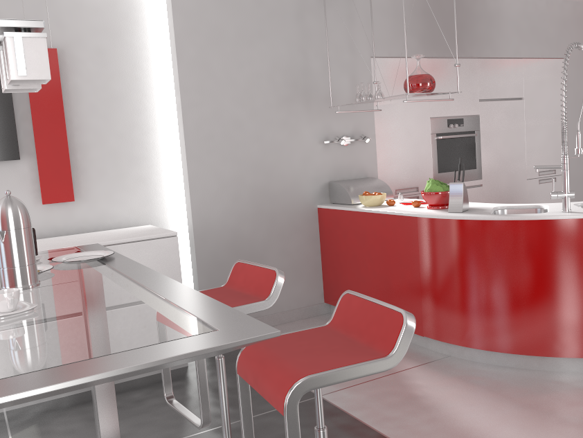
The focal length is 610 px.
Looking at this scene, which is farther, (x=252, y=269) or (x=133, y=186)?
(x=133, y=186)

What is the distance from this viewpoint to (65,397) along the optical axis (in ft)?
11.8

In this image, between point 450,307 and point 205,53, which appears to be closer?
point 450,307

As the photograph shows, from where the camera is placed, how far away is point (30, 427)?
3.23m

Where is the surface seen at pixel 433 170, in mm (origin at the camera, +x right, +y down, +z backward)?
(1253, -426, -5415)

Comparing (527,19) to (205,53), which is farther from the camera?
(527,19)

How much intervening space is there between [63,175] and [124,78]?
2.62ft

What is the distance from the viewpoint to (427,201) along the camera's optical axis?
397 cm

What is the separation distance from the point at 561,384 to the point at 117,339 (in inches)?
109

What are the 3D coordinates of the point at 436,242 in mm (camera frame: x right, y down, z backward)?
(877, 144, -3700)

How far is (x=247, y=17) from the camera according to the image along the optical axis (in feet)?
14.7

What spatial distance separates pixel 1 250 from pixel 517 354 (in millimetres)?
2781

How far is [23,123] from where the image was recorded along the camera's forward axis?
4003 mm

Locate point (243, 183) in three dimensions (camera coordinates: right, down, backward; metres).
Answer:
(-0.36, -0.26, -4.54)

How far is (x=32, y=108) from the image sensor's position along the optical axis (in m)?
3.97

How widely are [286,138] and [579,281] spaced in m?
2.33

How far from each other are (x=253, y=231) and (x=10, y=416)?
200 cm

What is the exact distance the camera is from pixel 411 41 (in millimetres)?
5209

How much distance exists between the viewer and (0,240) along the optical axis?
175 centimetres

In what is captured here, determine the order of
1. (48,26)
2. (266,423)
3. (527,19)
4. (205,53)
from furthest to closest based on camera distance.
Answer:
(527,19), (205,53), (48,26), (266,423)

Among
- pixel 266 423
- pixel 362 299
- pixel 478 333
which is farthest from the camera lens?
pixel 478 333

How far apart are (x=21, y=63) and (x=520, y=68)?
5.24 meters

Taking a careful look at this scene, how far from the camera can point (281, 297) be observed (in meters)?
4.76
